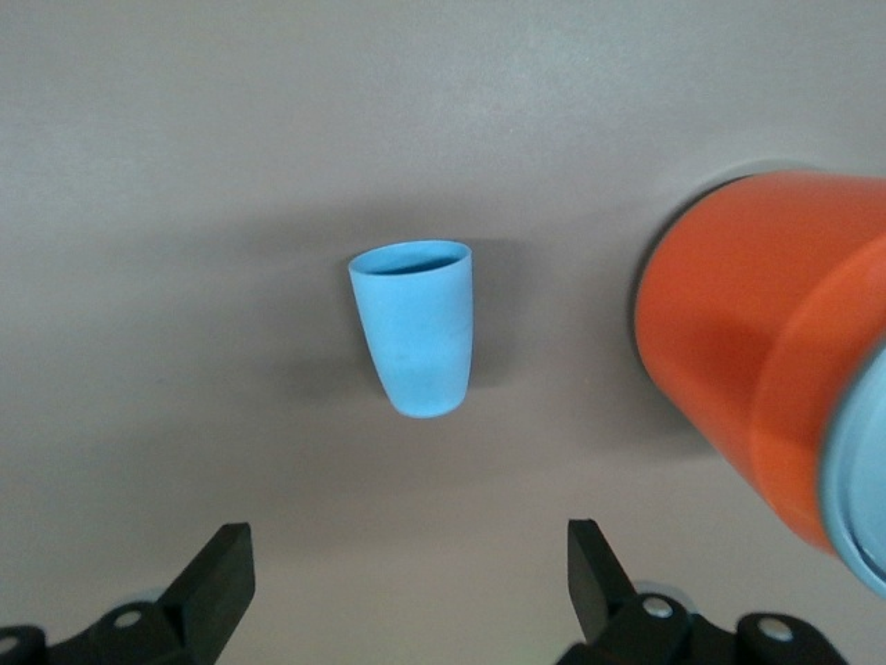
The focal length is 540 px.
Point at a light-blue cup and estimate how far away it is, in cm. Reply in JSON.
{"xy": [413, 291], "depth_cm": 30.8}
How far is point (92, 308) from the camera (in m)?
0.388
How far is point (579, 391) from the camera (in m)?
0.407
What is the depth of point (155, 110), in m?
0.343
